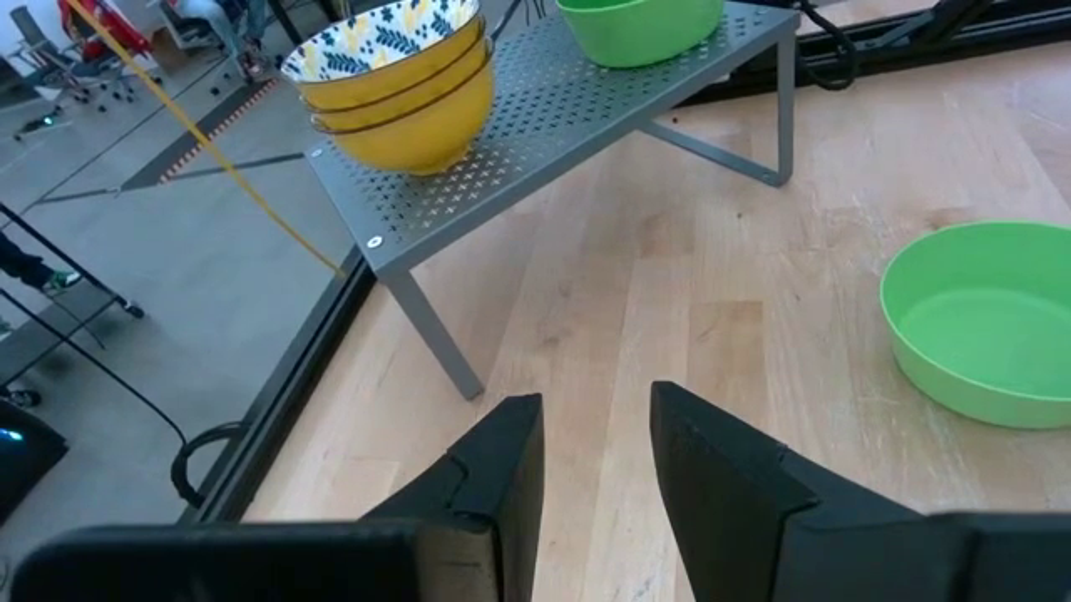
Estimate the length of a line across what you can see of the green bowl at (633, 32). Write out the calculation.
Real size ≈ 8.6 cm
Edge pixels: (574, 34), (710, 34)
Size in the image = 710 − 574 = 136 px
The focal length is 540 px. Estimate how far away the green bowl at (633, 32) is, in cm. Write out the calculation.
Distance = focal length × real size ÷ size in the image = 540 × 8.6 ÷ 136 = 34.1 cm
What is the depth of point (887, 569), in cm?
4.2
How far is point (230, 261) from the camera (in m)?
2.337
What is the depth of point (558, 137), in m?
0.328
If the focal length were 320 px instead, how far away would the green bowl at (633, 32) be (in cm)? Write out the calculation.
Distance = focal length × real size ÷ size in the image = 320 × 8.6 ÷ 136 = 20.2 cm
